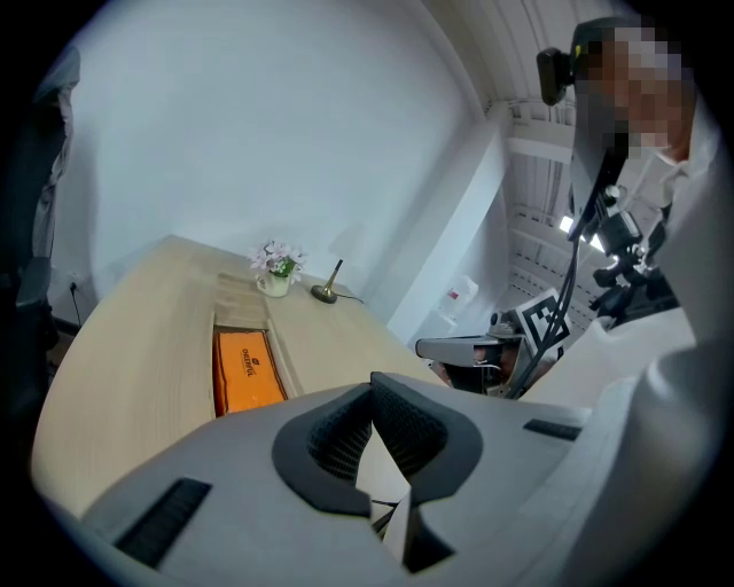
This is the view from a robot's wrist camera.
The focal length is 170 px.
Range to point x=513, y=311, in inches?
Approximately 6.7 in.
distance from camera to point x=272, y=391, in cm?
Approximately 19.9 cm.
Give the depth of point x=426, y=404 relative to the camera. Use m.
Approximately 0.069 m.
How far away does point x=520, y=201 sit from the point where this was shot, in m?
Approximately 2.031 m.
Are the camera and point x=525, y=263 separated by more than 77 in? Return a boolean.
True
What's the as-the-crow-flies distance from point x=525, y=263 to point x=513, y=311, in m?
Approximately 4.700 m.
